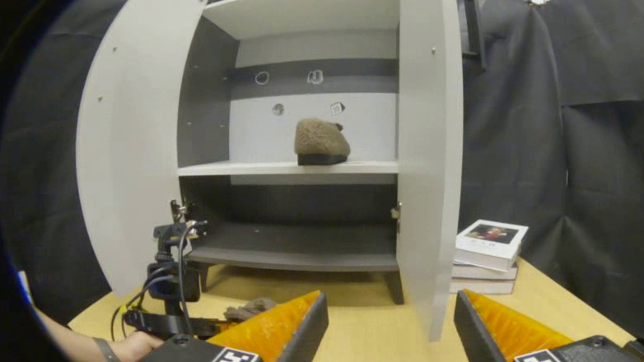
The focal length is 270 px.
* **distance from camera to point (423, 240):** 26.6 cm
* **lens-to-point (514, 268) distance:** 43.0 cm
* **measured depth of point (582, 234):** 66.9 cm
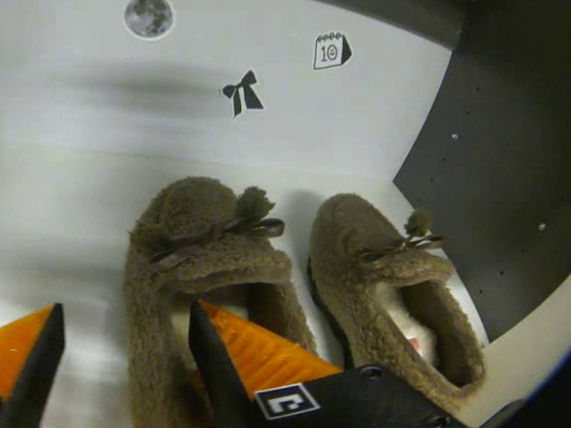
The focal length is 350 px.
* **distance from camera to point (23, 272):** 17.2 cm
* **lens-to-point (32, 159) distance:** 24.3 cm
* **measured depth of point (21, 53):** 18.2 cm
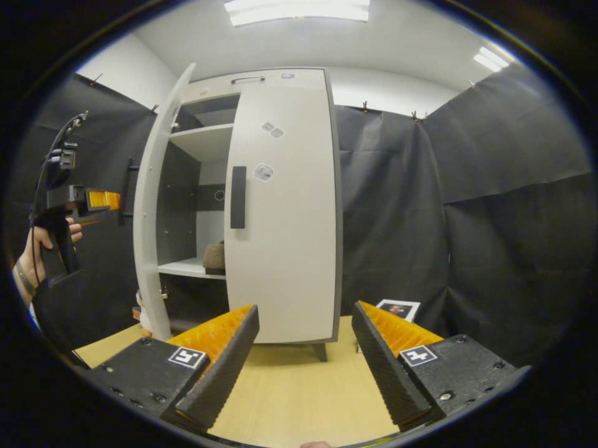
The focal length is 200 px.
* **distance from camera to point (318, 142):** 44.8 cm
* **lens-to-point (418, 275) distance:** 96.5 cm
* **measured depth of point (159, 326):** 37.7 cm
